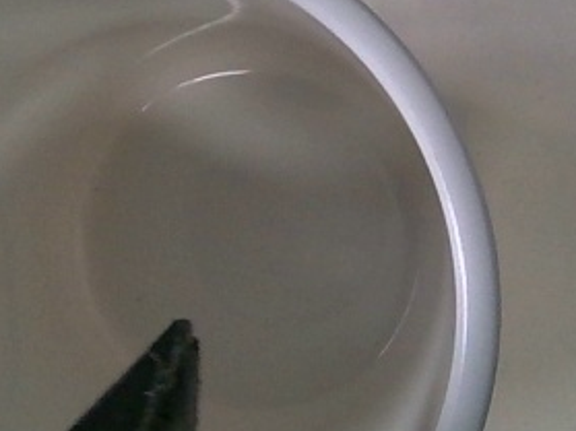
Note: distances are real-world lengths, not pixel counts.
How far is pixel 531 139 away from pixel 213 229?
7.1cm

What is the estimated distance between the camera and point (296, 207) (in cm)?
17.8

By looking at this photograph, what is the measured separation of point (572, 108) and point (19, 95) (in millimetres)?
109

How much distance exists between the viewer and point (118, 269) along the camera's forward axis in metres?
0.184

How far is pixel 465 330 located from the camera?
0.293 feet

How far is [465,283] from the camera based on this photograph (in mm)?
89

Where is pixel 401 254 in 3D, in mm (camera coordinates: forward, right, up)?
(175, 24, -8)

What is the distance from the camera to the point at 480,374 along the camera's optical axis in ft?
0.294

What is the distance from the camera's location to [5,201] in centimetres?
14.8

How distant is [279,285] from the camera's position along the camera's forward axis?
17.9cm

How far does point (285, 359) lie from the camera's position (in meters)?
0.180

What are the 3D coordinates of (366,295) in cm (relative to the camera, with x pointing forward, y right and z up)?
(17.7, 1.7, -1.7)

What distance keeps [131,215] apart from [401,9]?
0.075 m

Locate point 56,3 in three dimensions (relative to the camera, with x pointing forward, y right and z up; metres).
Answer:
(0.116, -0.033, 0.030)

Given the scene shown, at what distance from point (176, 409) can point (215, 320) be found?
3.67 inches

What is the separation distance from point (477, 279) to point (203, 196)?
0.102 metres

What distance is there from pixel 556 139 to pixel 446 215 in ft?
0.297

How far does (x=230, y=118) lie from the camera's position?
0.594 feet
